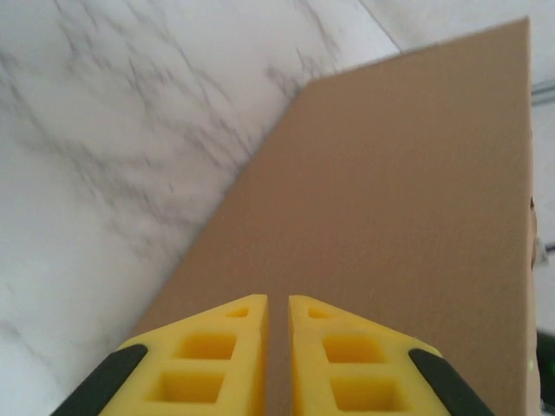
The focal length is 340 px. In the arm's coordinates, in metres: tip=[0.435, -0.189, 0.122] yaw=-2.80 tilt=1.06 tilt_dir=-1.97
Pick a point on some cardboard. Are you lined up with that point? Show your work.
Cardboard: at (380, 205)
Spot straight below the gripper: (110, 291)
Gap right in the image ≈ 0.057 m
Gap up in the image ≈ 0.038 m
Image right, in the arm's axes = (cos(yaw), sin(yaw)) = (cos(-2.80), sin(-2.80)) = (-0.942, -0.335)
Image up, in the arm's axes = (-sin(yaw), cos(yaw)) = (0.335, -0.942)
Move = gap right * image right + gap up * image up = 0.057 * (-0.942, -0.335) + 0.038 * (0.335, -0.942) = (-0.041, -0.055) m
Goal = tip + move = (0.435, -0.189) + (-0.041, -0.055) = (0.394, -0.244) m
Length of the move = sqrt((-0.041)^2 + (-0.055)^2) = 0.069 m
Lined up (within 0.02 m)? 0.069 >= 0.02, so no
